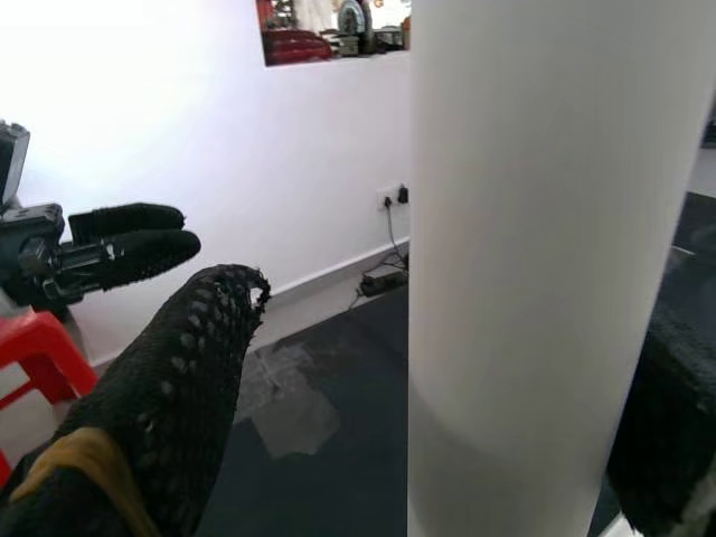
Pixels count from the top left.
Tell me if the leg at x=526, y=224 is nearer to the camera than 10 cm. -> yes
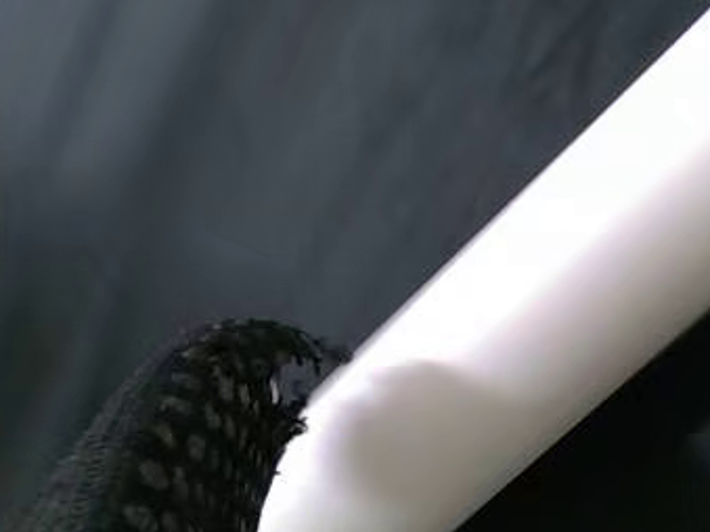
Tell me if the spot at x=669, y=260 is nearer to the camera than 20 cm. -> yes
